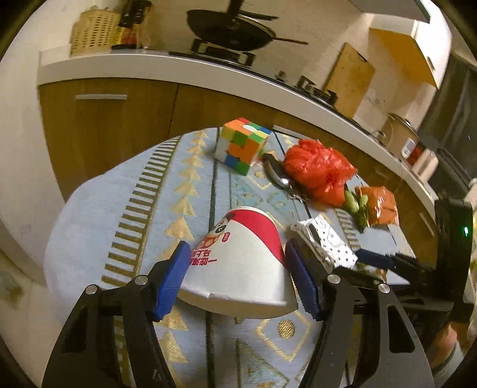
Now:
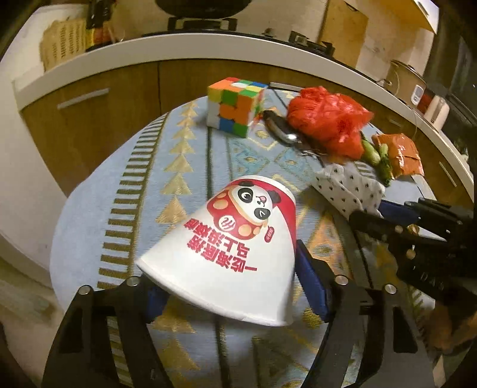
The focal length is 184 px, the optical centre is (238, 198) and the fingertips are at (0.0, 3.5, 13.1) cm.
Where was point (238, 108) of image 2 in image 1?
[245, 149]
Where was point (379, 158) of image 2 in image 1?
[358, 208]
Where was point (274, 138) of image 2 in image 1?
[269, 179]
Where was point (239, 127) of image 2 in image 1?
[243, 165]
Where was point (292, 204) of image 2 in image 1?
[279, 239]
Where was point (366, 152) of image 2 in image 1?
[347, 201]
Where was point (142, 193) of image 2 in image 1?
[153, 206]
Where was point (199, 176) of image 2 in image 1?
[203, 202]
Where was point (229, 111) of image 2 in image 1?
[237, 150]
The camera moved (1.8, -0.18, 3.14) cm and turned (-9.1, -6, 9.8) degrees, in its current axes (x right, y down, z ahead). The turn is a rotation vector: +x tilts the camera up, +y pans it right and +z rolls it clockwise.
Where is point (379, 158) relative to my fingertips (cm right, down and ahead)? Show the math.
Match in image 1: (358, 208)
Lens distortion: too large to triangulate
Depth ~ 21.0 cm
Right of the camera ~ 21.1 cm
Down from the camera ~ -5.8 cm
Offset = (right, down, depth) - fingertips = (21.1, -5.8, 21.0) - (0.0, 3.5, 13.1) = (21.1, -9.3, 7.9) cm
Between the fingers? no
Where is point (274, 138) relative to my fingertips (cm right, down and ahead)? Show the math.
Match in image 1: (269, 179)
Lens distortion: too large to triangulate
Depth ~ 22.1 cm
Right of the camera ~ 4.6 cm
Down from the camera ~ -7.6 cm
Offset = (right, down, depth) - fingertips = (4.6, -7.6, 22.1) - (0.0, 3.5, 13.1) = (4.6, -11.1, 9.0) cm
Between the fingers? no
